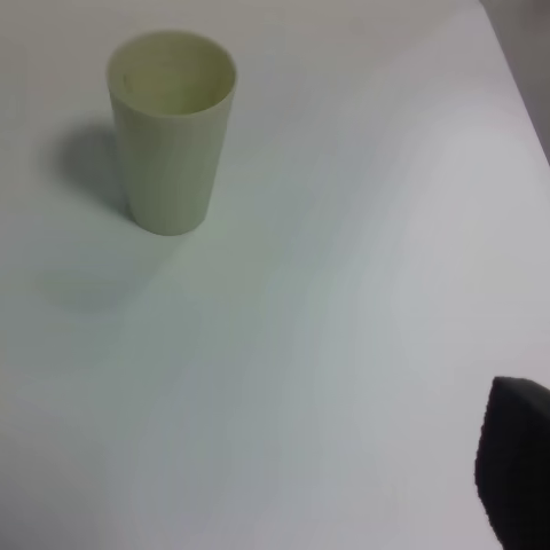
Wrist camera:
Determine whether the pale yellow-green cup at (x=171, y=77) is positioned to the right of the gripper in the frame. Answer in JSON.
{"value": false}
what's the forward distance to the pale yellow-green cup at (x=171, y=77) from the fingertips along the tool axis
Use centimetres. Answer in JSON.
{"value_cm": 32.9}
